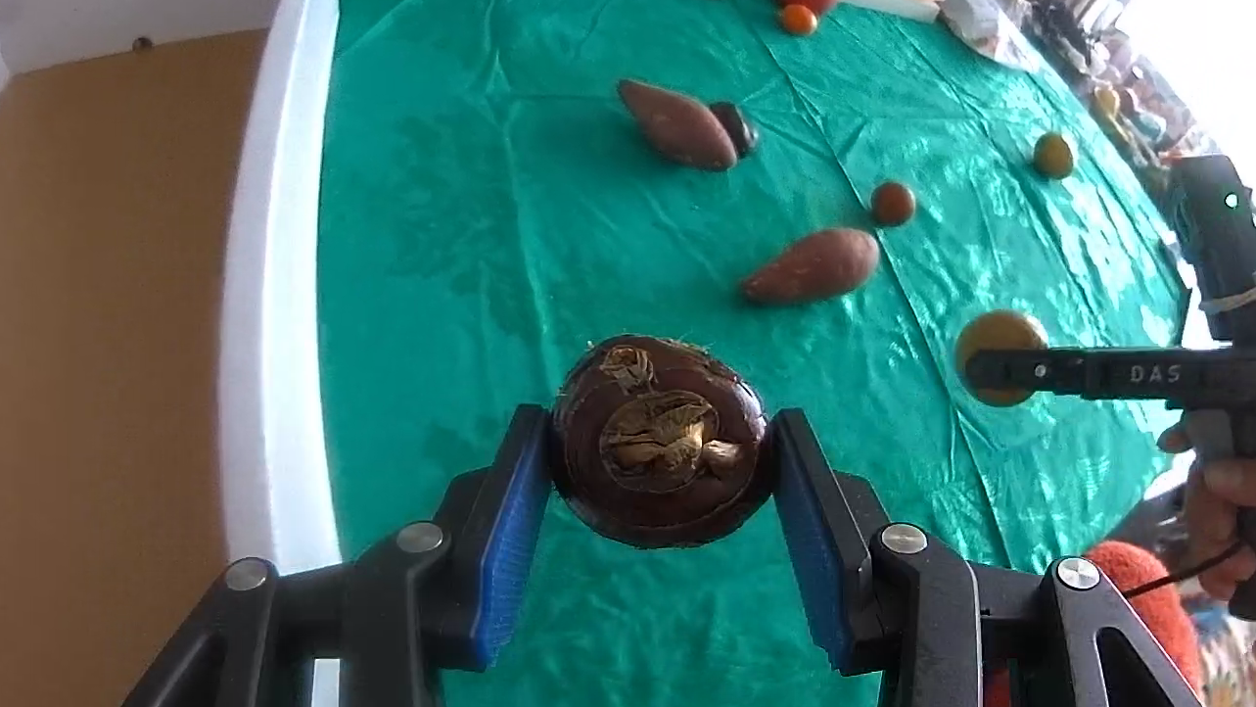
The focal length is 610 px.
To slide the dark fruit seen at x=662, y=430 toward the small reddish-brown fruit seen at x=890, y=200, which way should I push it, right or left, from the camera's view?
Answer: right
Suppose a robot drags the small reddish-brown fruit seen at x=890, y=200 a little to the right. Relative to the image, is that toward the centre or away from the centre?
Answer: away from the centre
If the image is read out row by row starting from the top, is the small reddish-brown fruit seen at x=890, y=200 reached before the dark fruit seen at x=662, y=430?
Answer: yes
